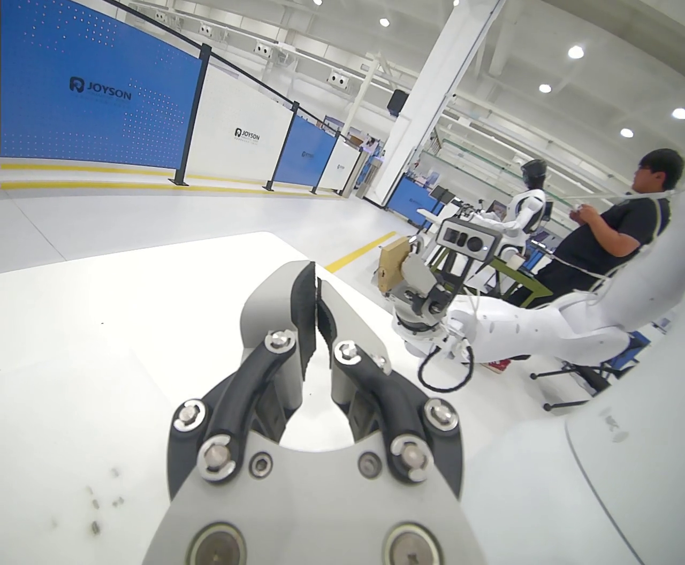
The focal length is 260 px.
(1) How far is the spot at pixel x=58, y=98 from me, looking through this camera?
(1) 1.35 meters
(2) 0.77 meters
(3) 0.44 meters
(4) 0.25 meters
Solution: (1) 1.35 meters
(2) So which is further, the spot at pixel x=516, y=378 or the spot at pixel x=201, y=10?
(1) the spot at pixel x=516, y=378
(2) the spot at pixel x=201, y=10
Solution: (2) the spot at pixel x=201, y=10
(3) I'm checking: the spot at pixel x=495, y=396 further than 0.9 meters from the camera?
(1) Yes
(2) No
Solution: (1) Yes
(4) Would you say the spot at pixel x=490, y=380 is behind the spot at pixel x=55, y=428, depth-wise, from the camera's view?
(1) Yes
(2) No
Solution: (1) Yes
(5) How far apart are the spot at pixel x=137, y=186 and the spot at pixel x=490, y=380 in real space, point to point?
(1) 3.26 meters
(2) 1.61 meters
Solution: (1) 3.26 meters
